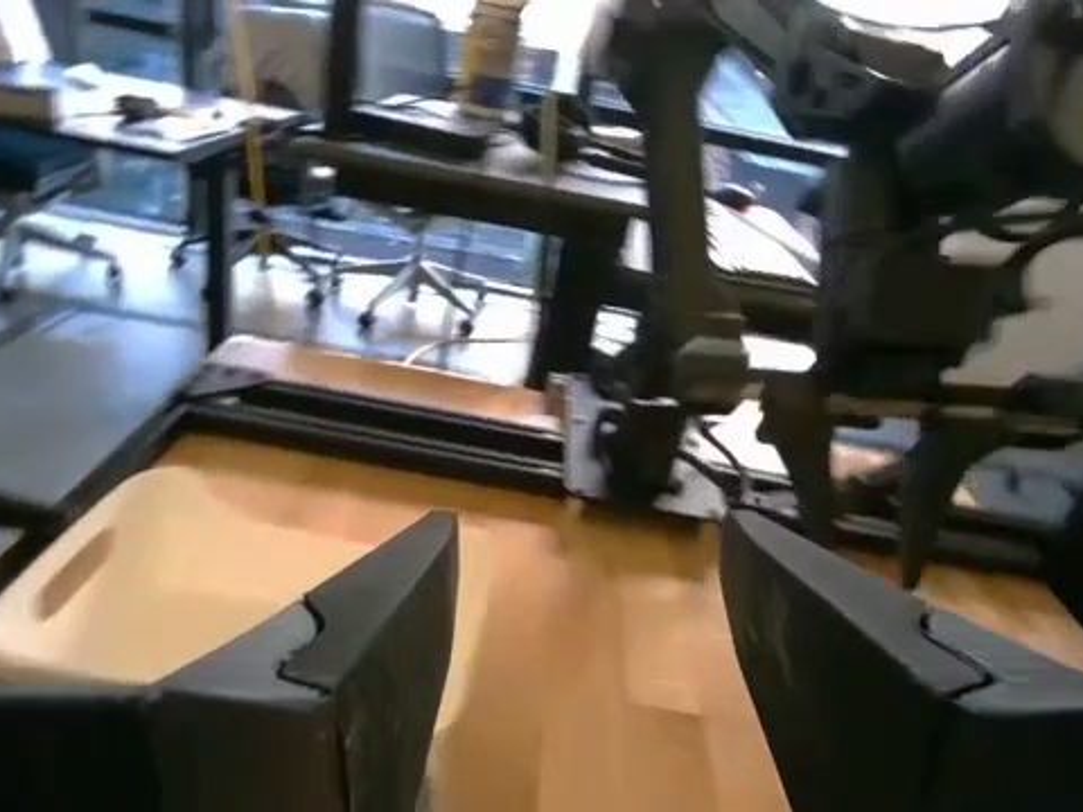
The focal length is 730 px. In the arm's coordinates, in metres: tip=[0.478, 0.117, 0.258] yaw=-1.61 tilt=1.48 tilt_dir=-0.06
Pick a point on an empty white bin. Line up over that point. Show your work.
Empty white bin: at (143, 567)
Going straight down, the gripper lands: below the image
Error right in the image ~ -0.182 m
Error up in the image ~ 0.222 m
Image right, in the arm's axes = (cos(yaw), sin(yaw)) = (cos(-1.61), sin(-1.61)) = (-0.039, -0.999)
Image up, in the arm's axes = (-sin(yaw), cos(yaw)) = (0.999, -0.039)
Move = error right * image right + error up * image up = -0.182 * (-0.039, -0.999) + 0.222 * (0.999, -0.039) = (0.229, 0.173) m
Target = tip + move = (0.478, 0.117) + (0.229, 0.173) = (0.707, 0.290) m
Length of the move = sqrt(0.229**2 + 0.173**2) = 0.287 m
Lined up before moving (within 0.02 m)? 0.287 >= 0.02, so no
